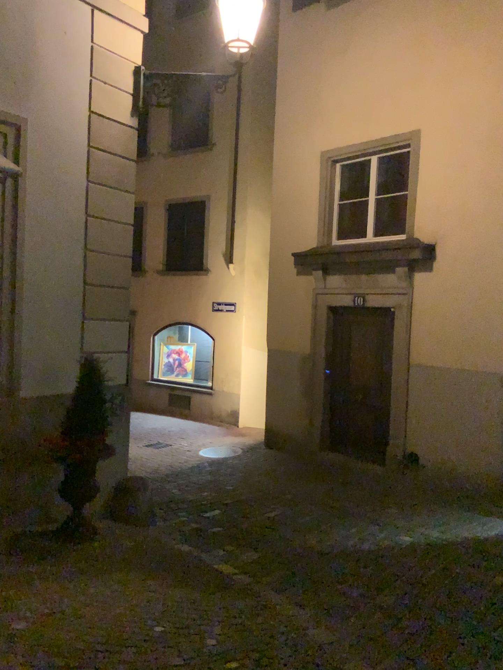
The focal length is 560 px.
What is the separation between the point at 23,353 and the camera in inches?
187

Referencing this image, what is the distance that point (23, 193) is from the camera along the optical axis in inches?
182

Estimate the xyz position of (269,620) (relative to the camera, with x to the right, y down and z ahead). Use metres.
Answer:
(0.12, 1.80, 3.44)

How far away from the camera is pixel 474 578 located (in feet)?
13.6

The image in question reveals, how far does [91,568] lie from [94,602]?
538mm

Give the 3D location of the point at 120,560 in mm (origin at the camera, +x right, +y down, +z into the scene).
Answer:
(-960, 1718, 4121)

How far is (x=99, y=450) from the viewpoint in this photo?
4.60 m

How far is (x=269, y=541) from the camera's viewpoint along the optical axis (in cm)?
486

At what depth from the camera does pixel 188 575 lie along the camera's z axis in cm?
400

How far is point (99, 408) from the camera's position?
181 inches

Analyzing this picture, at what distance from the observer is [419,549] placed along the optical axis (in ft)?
15.6

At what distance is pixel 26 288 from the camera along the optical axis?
4703 millimetres

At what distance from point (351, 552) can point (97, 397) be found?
8.14ft

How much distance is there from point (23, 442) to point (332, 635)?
280 centimetres

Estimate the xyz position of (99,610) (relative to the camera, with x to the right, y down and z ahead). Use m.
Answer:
(-0.89, 1.66, 3.29)
